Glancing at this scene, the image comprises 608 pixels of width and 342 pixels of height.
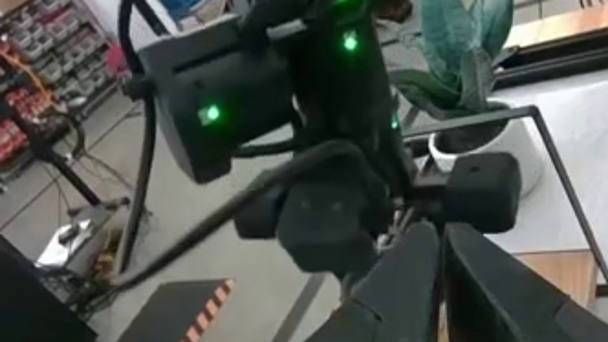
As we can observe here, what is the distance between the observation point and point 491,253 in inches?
3.42

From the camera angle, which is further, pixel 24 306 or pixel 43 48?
pixel 43 48

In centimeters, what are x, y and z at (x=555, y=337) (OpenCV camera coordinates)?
(2.7, 1.8, 6.2)

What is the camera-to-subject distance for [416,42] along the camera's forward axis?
1.935 ft

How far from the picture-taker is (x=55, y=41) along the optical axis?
5374 millimetres

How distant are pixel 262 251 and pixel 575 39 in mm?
2004

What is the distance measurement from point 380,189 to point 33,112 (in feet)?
12.237

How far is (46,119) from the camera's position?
367.7 cm

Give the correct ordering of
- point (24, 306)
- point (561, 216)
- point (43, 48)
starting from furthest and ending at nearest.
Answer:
point (43, 48) → point (24, 306) → point (561, 216)

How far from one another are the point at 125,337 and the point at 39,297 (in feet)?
1.207

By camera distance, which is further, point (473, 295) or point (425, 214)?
point (425, 214)

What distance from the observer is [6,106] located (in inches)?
126.93

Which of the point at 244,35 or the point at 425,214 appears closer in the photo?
the point at 244,35

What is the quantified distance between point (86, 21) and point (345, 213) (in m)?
5.818

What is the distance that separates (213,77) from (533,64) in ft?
1.850

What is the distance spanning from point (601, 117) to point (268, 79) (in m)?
0.445

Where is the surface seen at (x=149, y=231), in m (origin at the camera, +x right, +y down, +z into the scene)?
(-0.821, 0.323, 3.382)

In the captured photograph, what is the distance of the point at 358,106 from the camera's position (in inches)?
12.72

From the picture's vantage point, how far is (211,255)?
2.822 meters

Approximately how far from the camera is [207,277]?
2.679 m

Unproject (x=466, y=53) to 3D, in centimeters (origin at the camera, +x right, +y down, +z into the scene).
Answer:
(15.1, -10.9, 53.2)

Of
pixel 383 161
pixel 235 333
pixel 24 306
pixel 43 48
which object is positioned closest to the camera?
pixel 383 161

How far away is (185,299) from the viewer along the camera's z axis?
100.74 inches
